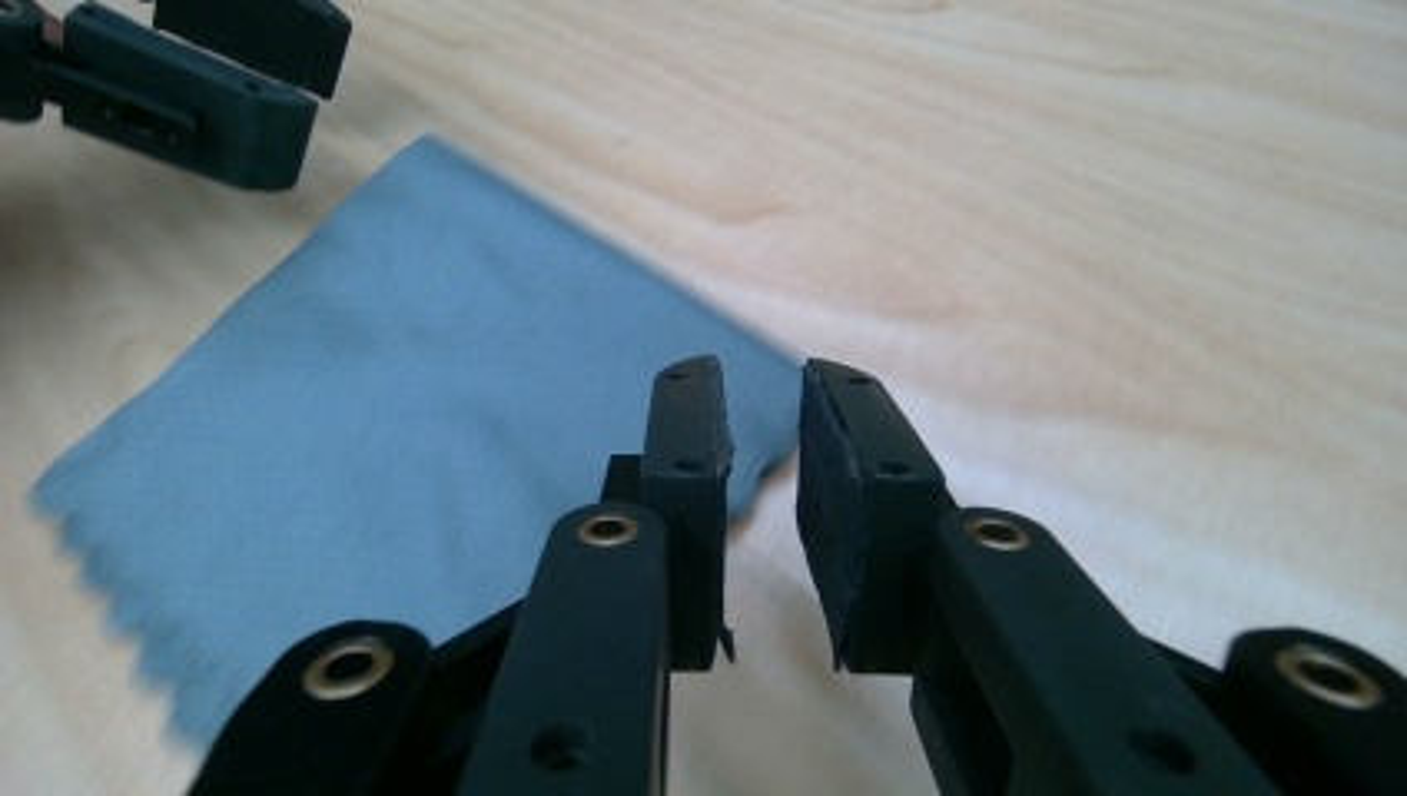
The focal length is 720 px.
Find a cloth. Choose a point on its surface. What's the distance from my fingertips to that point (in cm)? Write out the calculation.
Where the fingertips would meet: at (759, 439), depth ≈ 11.2 cm
Cloth: at (333, 479), depth ≈ 14.7 cm
Ahead = object depth − fingertip depth = 14.7 − 11.2 = 3.5 cm
Right of the fingertips ≈ -8.5 cm
Down from the fingertips ≈ 1.0 cm
Straight-line distance = √(ahead² + right² + down²) = √(3.5² + (-8.5)² + 1.0²) = 9.2 cm
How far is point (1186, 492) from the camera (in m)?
0.126
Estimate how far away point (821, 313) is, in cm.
15.7
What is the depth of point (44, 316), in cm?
18.7
